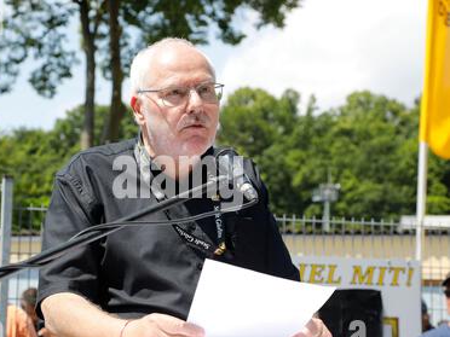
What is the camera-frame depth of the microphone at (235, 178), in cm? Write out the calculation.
Opposite edges: (230, 148), (230, 207)
Actual size across the view ≈ 16.2 cm
Size in pixels = 207 - 148 = 59 px
Focal length ≈ 860 px
Depth = focal length × actual size / size in pixels = 860 × 16.2 / 59 = 236.1 cm
